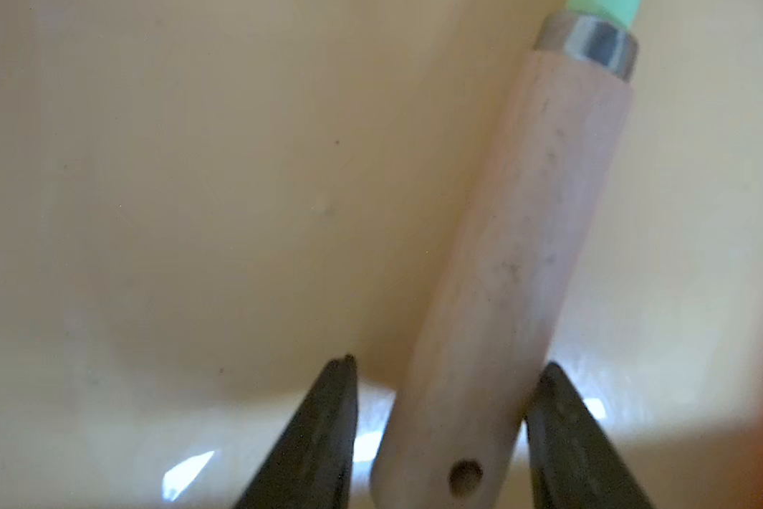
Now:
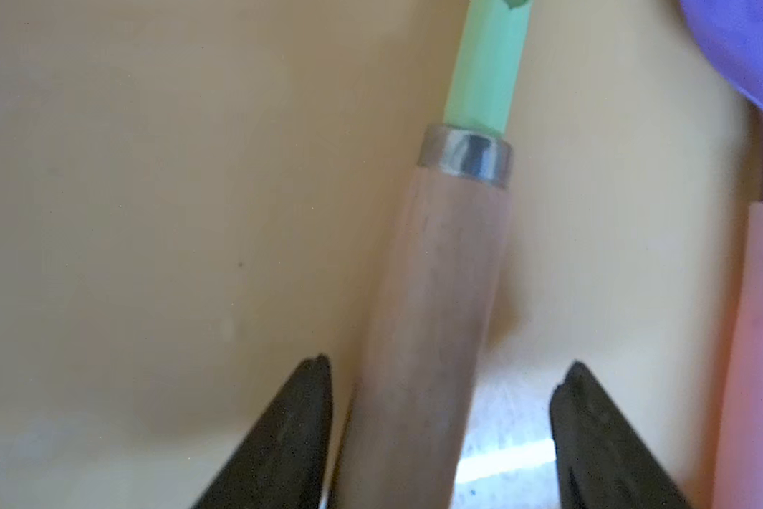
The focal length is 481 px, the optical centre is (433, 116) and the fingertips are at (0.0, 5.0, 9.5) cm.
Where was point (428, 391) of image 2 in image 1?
[530, 276]
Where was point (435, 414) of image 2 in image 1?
[535, 307]
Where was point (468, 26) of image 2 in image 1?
out of view
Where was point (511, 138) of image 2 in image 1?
[638, 35]
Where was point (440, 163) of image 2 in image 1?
[565, 46]
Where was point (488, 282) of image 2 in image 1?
[601, 177]
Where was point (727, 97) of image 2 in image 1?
out of view
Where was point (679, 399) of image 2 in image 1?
[758, 346]
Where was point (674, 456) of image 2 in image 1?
[745, 402]
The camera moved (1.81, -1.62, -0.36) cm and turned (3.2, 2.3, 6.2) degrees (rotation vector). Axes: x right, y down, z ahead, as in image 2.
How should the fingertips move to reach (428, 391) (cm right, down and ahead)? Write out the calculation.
In image 1: (530, 276)
Lens distortion: small
Corrected for the turn = (530, 276) rotated by (-3.2, -2.3, -6.2) degrees = (530, 294)
Disparity in x = 530 - 428 = 102 px
Pixels from centre = 530 - 433 = 97 px
Depth = (focal length * move right - pixels from centre * move ahead) / disparity = (481 * 1.81 - 97 * (-0.36)) / 102 = (870.61 - (-34.92)) / 102 = 905.53 / 102 = 8.9 cm
Right of the camera ≈ -0.1 cm
Down from the camera ≈ 4.8 cm
From the fingertips = (right, down, depth) - fingertips = (-0.1, 4.8, 8.9) - (0.0, 5.0, 9.5) = (-0.1, -0.2, -0.6) cm
Between the fingers? yes
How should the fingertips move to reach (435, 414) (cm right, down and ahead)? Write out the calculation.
In image 1: (535, 307)
Lens distortion: small
Corrected for the turn = (535, 307) rotated by (-3.2, -2.3, -6.2) degrees = (539, 326)
Disparity in x = 539 - 435 = 104 px
Pixels from centre = 539 - 433 = 106 px
Depth = (focal length * move right - pixels from centre * move ahead) / disparity = (481 * 1.81 - 106 * (-0.36)) / 104 = (870.61 - (-38.16)) / 104 = 908.77 / 104 = 8.7 cm
Right of the camera ≈ 0.0 cm
Down from the camera ≈ 5.1 cm
From the fingertips = (right, down, depth) - fingertips = (0.0, 5.1, 8.7) - (0.0, 5.0, 9.5) = (0.0, 0.1, -0.8) cm
Between the fingers? yes
